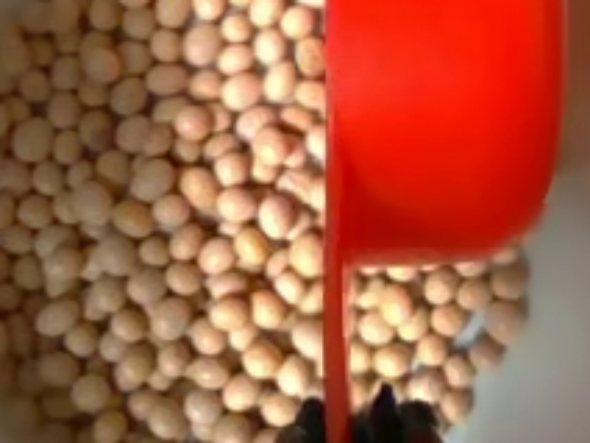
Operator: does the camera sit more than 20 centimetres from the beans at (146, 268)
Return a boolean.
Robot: False
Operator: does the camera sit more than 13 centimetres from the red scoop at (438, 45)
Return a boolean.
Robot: False
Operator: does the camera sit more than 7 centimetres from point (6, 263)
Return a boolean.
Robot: True
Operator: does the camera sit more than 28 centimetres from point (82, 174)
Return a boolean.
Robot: False
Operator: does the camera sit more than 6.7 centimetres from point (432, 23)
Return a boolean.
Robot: True
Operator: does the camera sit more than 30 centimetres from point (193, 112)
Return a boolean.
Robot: False
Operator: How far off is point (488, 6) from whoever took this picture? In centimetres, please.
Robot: 10.4 centimetres.
